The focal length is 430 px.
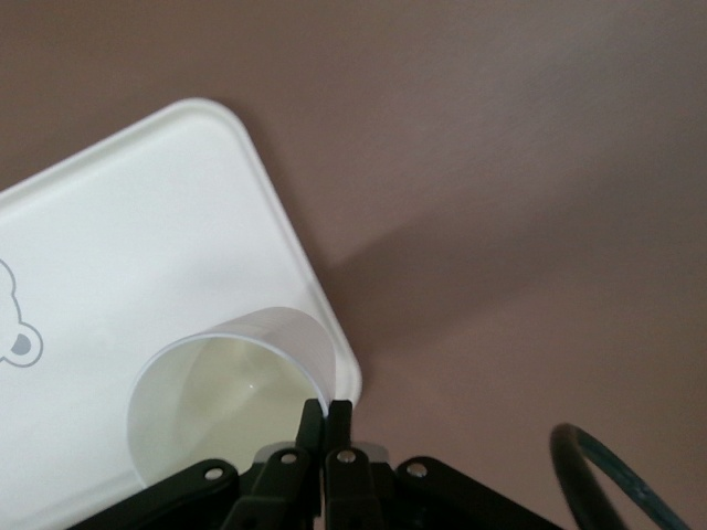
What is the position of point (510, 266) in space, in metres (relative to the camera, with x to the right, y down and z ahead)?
(0.098, 0.000, 0.271)

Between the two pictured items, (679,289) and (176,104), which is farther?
(679,289)

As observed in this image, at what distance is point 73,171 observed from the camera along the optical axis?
26.3 centimetres

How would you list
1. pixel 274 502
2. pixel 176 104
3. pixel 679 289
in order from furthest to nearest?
1. pixel 679 289
2. pixel 176 104
3. pixel 274 502

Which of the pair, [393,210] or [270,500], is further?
[393,210]

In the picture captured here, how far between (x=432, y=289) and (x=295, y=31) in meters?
0.179

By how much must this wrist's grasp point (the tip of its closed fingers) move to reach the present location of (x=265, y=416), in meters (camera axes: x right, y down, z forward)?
(-0.036, 0.018, 0.058)

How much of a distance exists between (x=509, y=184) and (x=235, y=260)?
0.582 ft

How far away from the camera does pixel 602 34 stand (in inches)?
9.83

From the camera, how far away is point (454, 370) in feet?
0.927

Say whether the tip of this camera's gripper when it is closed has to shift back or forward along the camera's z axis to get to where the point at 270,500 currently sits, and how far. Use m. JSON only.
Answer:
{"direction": "back", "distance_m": 0.071}

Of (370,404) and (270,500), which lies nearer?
(270,500)

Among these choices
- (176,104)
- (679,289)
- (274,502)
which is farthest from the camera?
(679,289)

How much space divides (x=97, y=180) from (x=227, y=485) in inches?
9.11

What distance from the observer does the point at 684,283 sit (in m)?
0.270

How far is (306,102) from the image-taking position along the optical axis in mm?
260

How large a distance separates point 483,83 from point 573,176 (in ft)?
0.261

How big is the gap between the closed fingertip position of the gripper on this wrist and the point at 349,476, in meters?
0.057

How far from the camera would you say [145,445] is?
0.155m

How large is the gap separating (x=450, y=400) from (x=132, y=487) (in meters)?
0.230

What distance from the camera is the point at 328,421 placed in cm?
14.1

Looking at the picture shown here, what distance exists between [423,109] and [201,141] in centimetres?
13.6

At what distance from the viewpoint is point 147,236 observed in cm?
27.0

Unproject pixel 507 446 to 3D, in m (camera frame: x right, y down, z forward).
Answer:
(0.103, 0.123, 0.290)

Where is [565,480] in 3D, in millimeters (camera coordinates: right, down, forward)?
(48, 49, 97)

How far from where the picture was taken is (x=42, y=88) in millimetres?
262

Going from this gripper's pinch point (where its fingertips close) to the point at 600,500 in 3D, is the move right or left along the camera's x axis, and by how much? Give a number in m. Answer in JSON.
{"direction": "right", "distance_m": 0.061}
